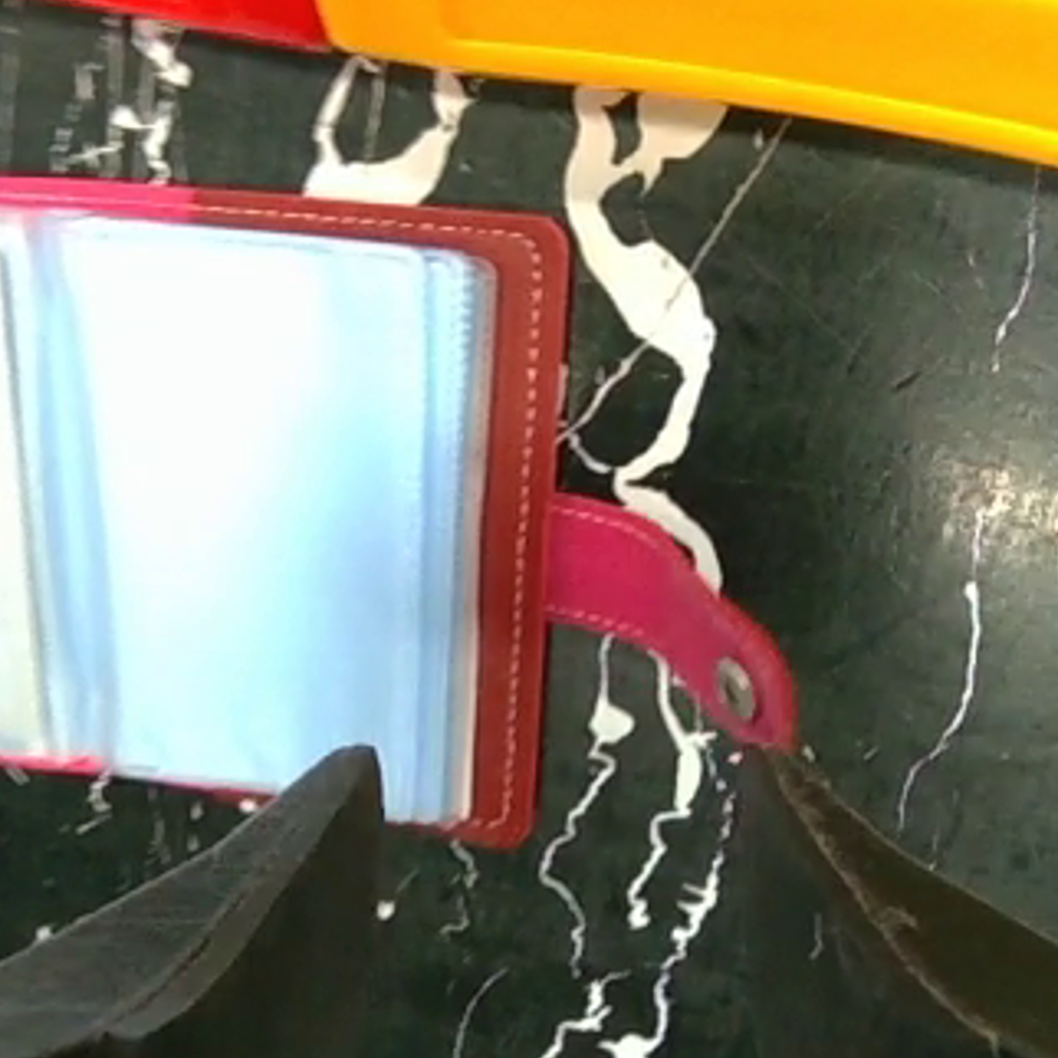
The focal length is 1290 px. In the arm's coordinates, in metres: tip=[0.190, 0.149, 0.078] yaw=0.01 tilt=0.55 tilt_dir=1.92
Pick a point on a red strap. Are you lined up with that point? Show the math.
Red strap: pixel (622, 583)
Spot straight below the gripper: (634, 610)
Offset right in the image: about -0.002 m
Offset up in the image: about 0.004 m
Image right, in the arm's axes = (cos(yaw), sin(yaw)) = (cos(0.01), sin(0.01)) = (1.000, 0.010)
Image up, in the arm's axes = (-sin(yaw), cos(yaw)) = (-0.010, 1.000)
Move = offset right * image right + offset up * image up = -0.002 * (1.000, 0.010) + 0.004 * (-0.010, 1.000) = (-0.002, 0.004) m
Target = tip + move = (0.190, 0.149) + (-0.002, 0.004) = (0.188, 0.153) m
Length of the move = sqrt((-0.002)^2 + 0.004^2) = 0.004 m
Lined up (within 0.02 m)? 0.004 < 0.02, so yes
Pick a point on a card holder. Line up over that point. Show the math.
Card holder: pixel (77, 474)
Spot straight below the gripper: (634, 610)
Offset right in the image: about -0.089 m
Offset up in the image: about 0.019 m
Image right, in the arm's axes = (cos(yaw), sin(yaw)) = (cos(0.01), sin(0.01)) = (1.000, 0.010)
Image up, in the arm's axes = (-sin(yaw), cos(yaw)) = (-0.010, 1.000)
Move = offset right * image right + offset up * image up = -0.089 * (1.000, 0.010) + 0.019 * (-0.010, 1.000) = (-0.089, 0.018) m
Target = tip + move = (0.190, 0.149) + (-0.089, 0.018) = (0.101, 0.167) m
Length of the move = sqrt((-0.089)^2 + 0.018^2) = 0.091 m
Lined up before moving (within 0.02 m)? 0.091 >= 0.02, so no
